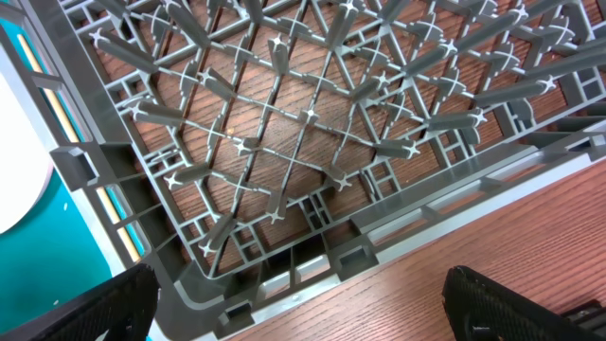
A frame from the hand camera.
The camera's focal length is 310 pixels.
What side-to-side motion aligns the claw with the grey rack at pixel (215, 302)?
Close to 6.9 cm left.

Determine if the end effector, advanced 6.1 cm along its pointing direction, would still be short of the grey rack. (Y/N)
Y.

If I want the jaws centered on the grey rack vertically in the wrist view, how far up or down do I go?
Offset is 12.9 cm down.

